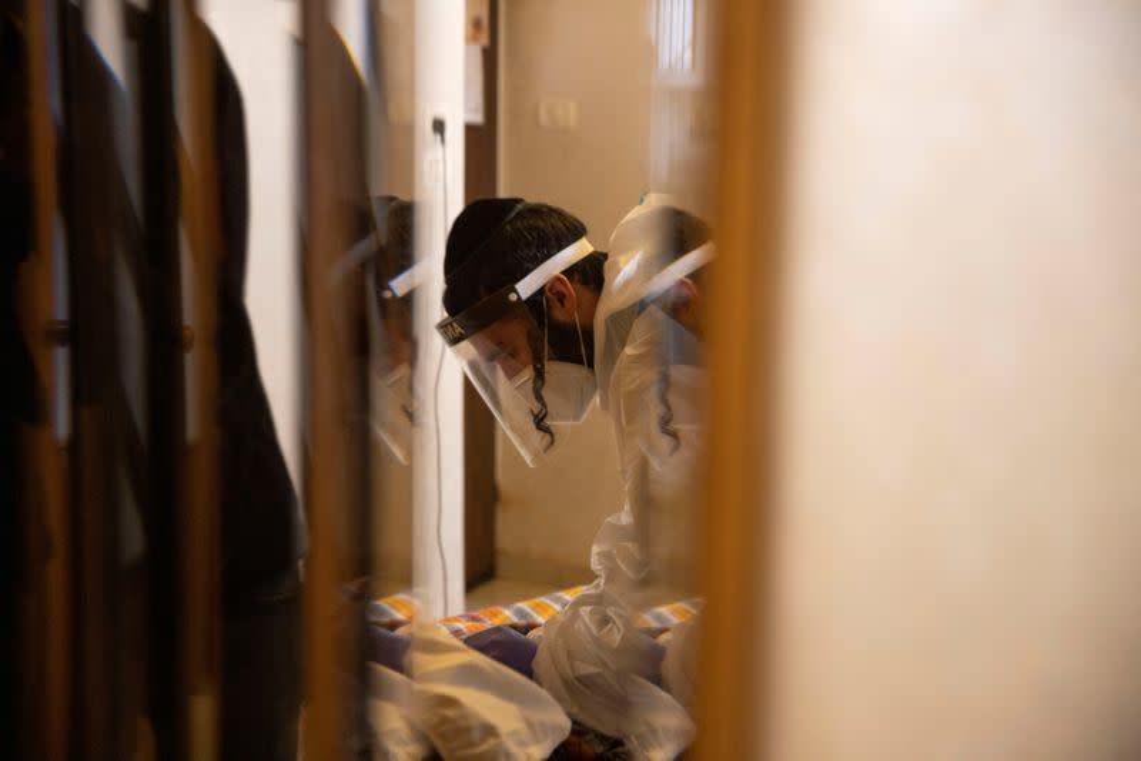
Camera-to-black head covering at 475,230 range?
About 2.0 m
